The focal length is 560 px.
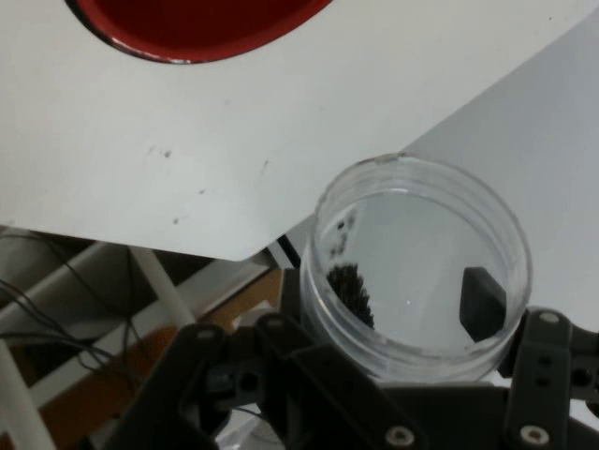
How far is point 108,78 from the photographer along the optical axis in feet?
1.039

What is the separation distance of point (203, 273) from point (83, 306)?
408 mm

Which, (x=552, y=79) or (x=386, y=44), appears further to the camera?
(x=552, y=79)

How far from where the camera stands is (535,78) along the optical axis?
0.992 meters

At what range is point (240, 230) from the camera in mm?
673

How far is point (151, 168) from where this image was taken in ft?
1.407

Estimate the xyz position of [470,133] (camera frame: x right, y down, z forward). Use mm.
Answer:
(305, -163, 1023)

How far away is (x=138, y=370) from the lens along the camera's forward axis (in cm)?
119.8

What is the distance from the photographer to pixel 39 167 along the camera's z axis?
0.350 metres

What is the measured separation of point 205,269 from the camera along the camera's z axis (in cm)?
119.4

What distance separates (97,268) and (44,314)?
17.3 centimetres

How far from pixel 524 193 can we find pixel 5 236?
112.6cm

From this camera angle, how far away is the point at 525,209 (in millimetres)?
986

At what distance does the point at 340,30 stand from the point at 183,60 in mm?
206

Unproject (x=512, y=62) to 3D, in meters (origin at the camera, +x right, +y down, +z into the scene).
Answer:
(0.270, -0.207, 0.728)

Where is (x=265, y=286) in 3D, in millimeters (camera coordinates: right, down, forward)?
(-82, 145, 1318)

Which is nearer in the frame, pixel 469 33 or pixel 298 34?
pixel 298 34

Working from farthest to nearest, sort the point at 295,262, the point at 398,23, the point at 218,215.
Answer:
the point at 295,262 > the point at 218,215 > the point at 398,23

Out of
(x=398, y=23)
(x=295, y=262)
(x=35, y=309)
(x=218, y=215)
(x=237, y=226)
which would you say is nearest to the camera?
(x=398, y=23)

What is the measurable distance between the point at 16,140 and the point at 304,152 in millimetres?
308

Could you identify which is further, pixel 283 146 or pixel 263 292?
pixel 263 292

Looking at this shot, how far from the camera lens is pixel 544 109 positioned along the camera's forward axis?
0.984 m

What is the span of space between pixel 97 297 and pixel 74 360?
9.67 inches
